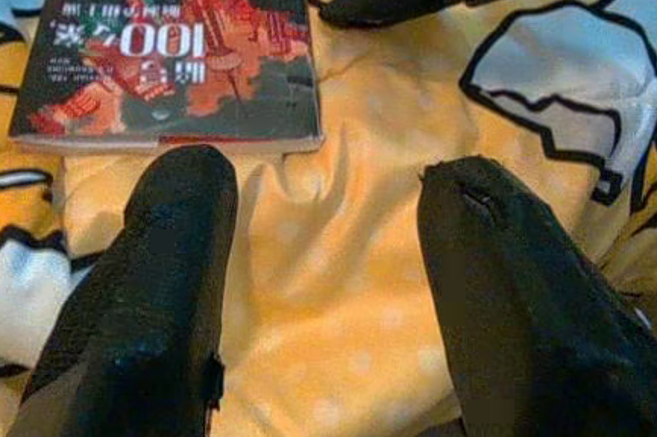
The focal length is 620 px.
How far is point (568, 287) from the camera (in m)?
0.066
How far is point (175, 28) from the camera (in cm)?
32.1
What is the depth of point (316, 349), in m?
0.275
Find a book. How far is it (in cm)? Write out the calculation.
Position in the image: (172, 41)
Edge pixels: (40, 18), (307, 16)
Size in the image = √((307 − 40)² + (18 − 16)²) = 267 px
Physical size ≈ 13.8 cm
Depth = focal length × physical size ÷ size in the image = 620 × 13.8 ÷ 267 = 32.0 cm
